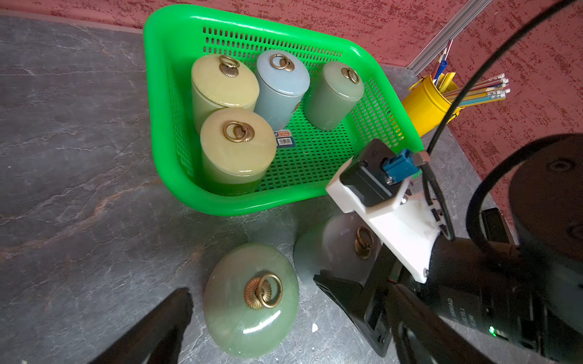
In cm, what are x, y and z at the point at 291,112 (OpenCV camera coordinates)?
(0.4, -10.0, 32.4)

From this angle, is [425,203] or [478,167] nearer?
[425,203]

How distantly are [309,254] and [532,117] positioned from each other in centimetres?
68.5

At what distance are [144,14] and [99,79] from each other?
15.3cm

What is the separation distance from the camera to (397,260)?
16.1 cm

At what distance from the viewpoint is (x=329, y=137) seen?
400 millimetres

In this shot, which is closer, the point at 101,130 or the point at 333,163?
the point at 101,130

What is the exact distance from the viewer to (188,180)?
0.584 feet

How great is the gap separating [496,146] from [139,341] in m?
0.823

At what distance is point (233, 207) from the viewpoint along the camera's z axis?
179 millimetres

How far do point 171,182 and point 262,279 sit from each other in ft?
0.349

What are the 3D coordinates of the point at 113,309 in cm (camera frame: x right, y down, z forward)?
(-16.9, 11.7, 19.7)

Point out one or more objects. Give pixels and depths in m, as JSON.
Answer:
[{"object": "green basket", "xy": [154, 126], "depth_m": 0.182}, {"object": "green canister", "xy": [253, 299], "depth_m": 0.159}, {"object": "grey canister", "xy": [334, 248], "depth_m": 0.211}]

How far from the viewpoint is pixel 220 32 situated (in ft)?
0.950

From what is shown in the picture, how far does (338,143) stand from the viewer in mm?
402

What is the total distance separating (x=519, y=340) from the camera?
0.378 ft

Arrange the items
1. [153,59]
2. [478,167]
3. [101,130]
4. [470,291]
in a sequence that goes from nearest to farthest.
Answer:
1. [470,291]
2. [153,59]
3. [101,130]
4. [478,167]

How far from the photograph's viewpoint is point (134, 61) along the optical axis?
31.2 cm
